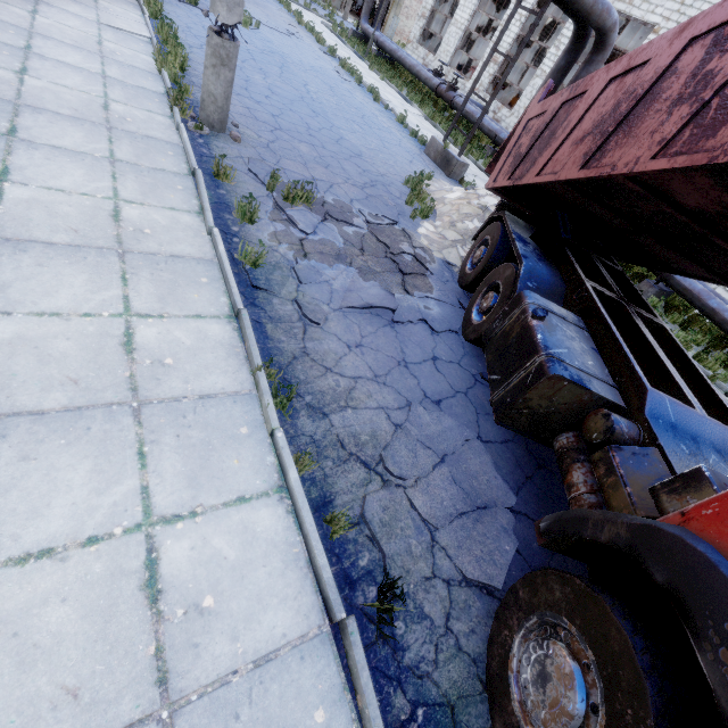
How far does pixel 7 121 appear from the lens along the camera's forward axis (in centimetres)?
454

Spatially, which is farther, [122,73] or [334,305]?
[122,73]

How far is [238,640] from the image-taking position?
2270 mm

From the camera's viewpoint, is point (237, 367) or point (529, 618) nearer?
point (529, 618)

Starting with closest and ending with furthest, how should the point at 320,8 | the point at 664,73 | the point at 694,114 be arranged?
the point at 694,114 < the point at 664,73 < the point at 320,8

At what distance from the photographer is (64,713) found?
1800 millimetres

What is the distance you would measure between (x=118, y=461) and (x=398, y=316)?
3.81 meters

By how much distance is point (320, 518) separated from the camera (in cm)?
298

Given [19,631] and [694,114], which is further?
[694,114]

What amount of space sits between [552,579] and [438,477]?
1.40 meters

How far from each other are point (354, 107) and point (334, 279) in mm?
10976

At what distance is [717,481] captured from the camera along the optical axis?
6.51 feet

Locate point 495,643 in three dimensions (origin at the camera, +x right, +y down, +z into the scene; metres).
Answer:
(0.98, 2.09, 2.72)

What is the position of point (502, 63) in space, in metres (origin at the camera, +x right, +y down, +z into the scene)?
(8.19, -17.82, 21.56)

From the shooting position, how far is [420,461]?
3811 millimetres

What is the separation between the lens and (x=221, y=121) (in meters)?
6.77

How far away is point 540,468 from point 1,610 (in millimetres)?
4899

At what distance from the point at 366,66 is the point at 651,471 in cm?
2557

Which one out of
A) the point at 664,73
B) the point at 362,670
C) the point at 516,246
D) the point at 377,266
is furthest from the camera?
the point at 377,266

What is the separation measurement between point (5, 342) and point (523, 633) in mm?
4418

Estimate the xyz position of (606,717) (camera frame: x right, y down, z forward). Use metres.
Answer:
(1.26, 1.83, 1.89)

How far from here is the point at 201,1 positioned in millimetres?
13617

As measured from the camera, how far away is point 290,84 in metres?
11.3
